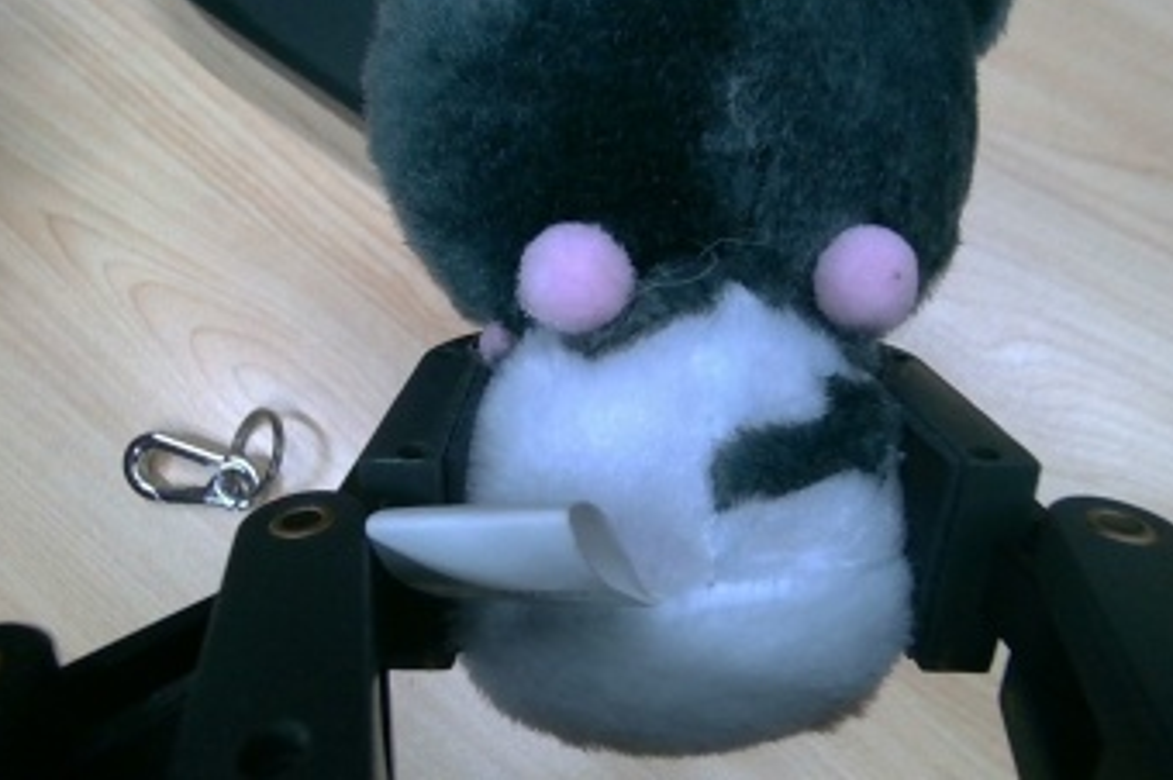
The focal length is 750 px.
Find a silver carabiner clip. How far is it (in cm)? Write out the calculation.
Location: (236, 484)
Edge pixels: (131, 485), (280, 452)
Size in the image = sqrt((280 - 131)**2 + (485 - 452)**2) = 153 px
Actual size ~ 5.0 cm
Depth = focal length * actual size / size in the image = 750 * 5.0 / 153 = 24.5 cm
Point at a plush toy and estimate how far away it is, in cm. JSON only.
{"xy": [671, 122], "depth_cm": 6.4}
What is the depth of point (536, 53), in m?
0.065
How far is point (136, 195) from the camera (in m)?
0.270
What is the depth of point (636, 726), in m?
0.069
